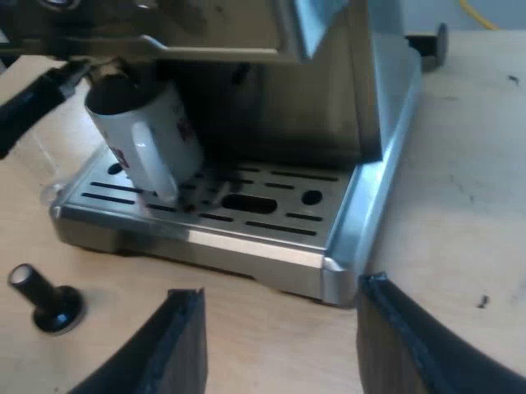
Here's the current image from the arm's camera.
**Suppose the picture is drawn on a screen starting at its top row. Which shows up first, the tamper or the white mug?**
the white mug

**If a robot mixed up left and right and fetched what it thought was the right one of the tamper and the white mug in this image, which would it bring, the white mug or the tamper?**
the tamper

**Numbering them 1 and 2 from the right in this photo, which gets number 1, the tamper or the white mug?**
the white mug

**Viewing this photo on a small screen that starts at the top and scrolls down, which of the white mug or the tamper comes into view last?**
the tamper

